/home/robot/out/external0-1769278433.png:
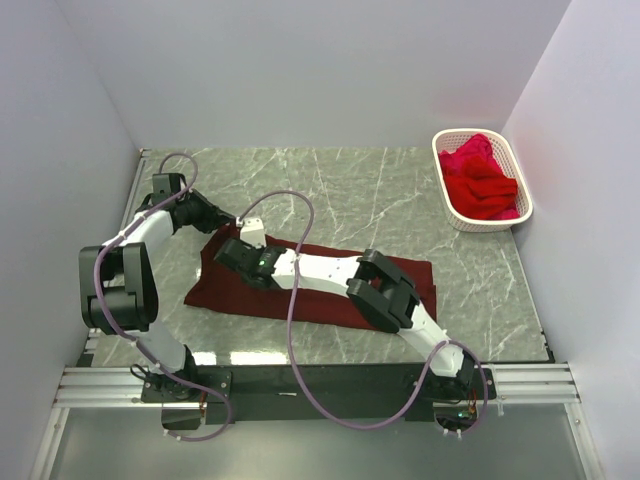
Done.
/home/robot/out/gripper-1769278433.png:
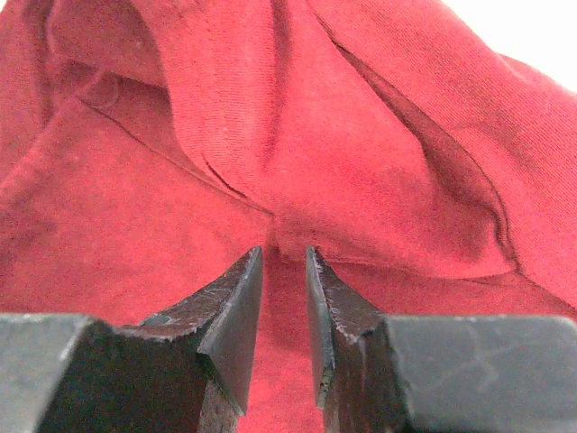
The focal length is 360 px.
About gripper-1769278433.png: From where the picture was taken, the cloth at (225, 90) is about 11.8 centimeters away.
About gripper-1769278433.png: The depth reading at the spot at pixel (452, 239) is 13.9 centimeters.
